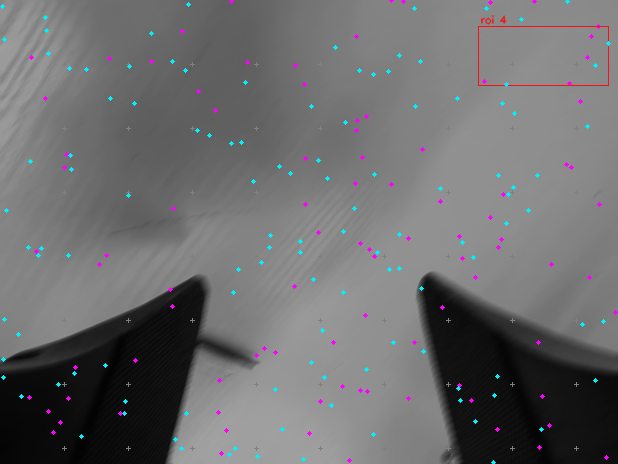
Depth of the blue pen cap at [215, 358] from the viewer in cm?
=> Around 20.4 centimeters.
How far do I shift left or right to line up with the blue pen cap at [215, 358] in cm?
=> Left: 5.2 centimeters.
